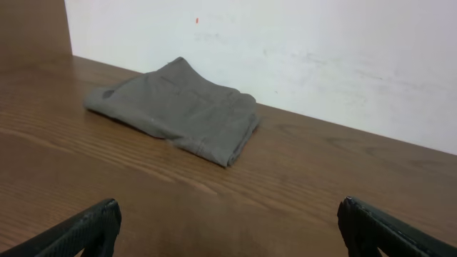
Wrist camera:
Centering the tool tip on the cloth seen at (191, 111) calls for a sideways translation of 7.5 cm to the left.
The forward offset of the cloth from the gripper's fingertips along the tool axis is 34.4 cm.
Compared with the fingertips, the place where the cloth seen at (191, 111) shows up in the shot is higher.
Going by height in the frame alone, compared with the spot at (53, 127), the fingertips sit lower.
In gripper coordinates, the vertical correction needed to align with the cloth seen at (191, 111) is 9.4 cm down.
